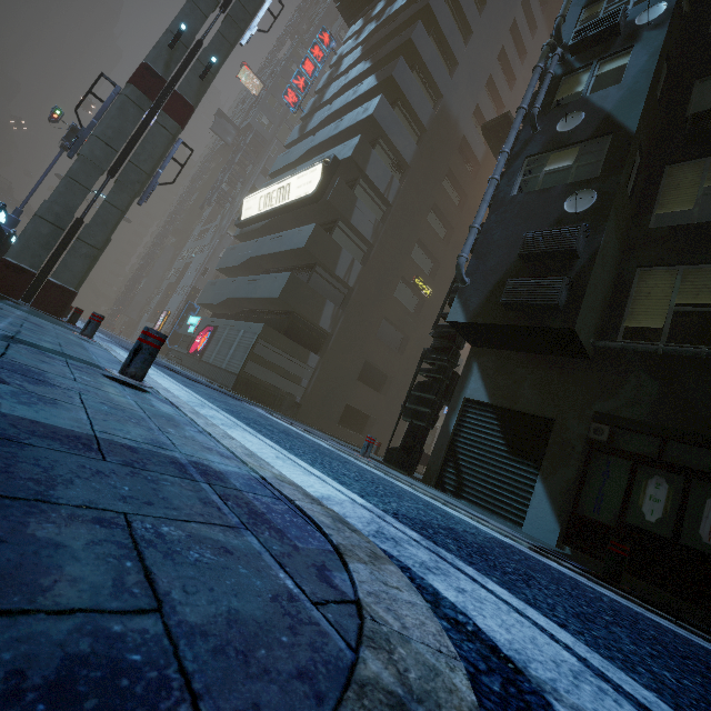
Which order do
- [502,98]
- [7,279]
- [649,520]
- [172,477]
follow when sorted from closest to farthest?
[172,477]
[649,520]
[7,279]
[502,98]

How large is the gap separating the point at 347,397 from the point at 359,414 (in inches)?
90.6

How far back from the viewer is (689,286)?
7.43 meters

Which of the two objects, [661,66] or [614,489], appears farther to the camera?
[661,66]

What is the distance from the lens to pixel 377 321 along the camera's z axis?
2225cm

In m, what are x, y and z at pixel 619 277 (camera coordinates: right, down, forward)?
(6.19, -1.84, 8.34)

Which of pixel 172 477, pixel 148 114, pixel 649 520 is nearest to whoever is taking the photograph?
pixel 172 477

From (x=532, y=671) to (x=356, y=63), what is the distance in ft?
114

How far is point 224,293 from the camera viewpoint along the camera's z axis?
22984 mm

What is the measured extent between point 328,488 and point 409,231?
892 inches

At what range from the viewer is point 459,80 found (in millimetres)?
24609

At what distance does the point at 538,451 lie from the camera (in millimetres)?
7953

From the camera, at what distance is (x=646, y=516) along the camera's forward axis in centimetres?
656

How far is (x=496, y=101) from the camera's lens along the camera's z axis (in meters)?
28.7

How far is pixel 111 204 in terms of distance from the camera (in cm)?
1356

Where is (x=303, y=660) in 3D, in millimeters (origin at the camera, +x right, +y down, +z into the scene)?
(-104, 616, 718)

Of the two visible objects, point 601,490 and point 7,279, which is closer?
point 601,490

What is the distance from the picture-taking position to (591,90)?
9.59 m

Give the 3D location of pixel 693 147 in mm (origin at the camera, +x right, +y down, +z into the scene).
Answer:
(8118, -4999, 8531)

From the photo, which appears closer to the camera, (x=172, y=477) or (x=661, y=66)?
(x=172, y=477)

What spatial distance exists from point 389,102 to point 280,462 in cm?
2571

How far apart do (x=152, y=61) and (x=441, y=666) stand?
1954 cm

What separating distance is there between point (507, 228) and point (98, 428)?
987cm
